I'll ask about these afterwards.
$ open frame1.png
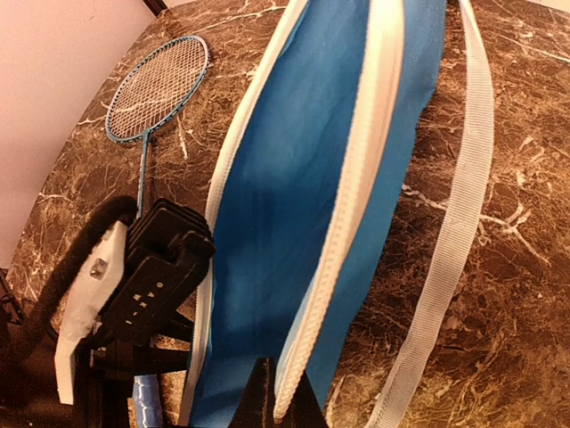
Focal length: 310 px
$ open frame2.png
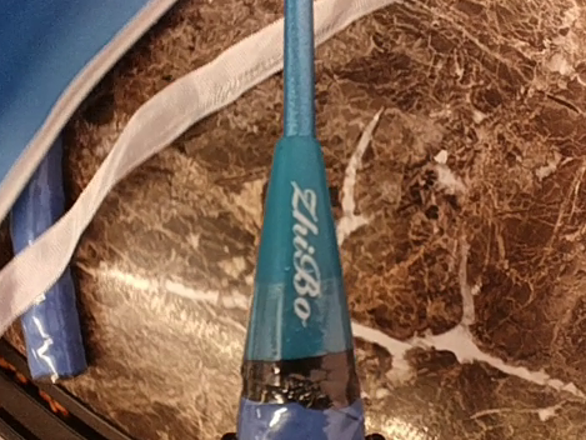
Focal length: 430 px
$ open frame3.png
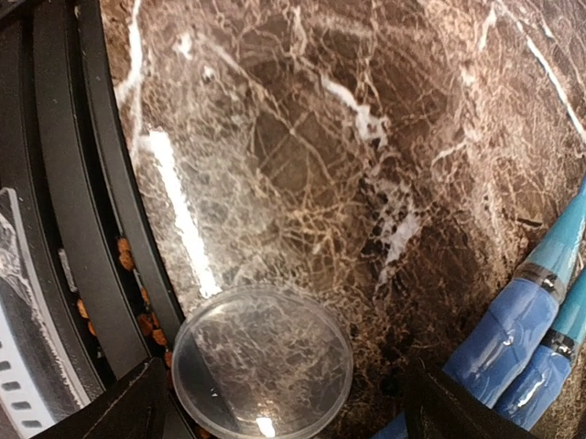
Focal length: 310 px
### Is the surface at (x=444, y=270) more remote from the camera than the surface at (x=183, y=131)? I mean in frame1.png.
no

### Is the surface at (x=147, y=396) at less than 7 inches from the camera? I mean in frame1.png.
no

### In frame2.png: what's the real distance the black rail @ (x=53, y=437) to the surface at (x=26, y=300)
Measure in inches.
The distance is about 3.1 inches.

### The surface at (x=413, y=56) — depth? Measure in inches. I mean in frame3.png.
Approximately 4.2 inches.

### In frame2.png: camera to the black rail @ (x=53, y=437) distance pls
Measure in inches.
7.1 inches or so.

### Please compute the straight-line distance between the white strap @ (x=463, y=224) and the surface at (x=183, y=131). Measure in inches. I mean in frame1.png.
Around 12.9 inches.

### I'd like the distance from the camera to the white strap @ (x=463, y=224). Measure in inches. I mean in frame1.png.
Somewhere near 8.4 inches.

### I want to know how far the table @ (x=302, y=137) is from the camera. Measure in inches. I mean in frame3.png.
4.1 inches from the camera.

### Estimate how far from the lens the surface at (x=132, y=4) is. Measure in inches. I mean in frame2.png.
Looks like 6.9 inches.

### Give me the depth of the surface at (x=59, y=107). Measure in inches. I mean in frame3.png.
It's roughly 4.0 inches from the lens.

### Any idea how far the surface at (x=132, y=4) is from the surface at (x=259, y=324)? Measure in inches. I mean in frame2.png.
roughly 6.8 inches

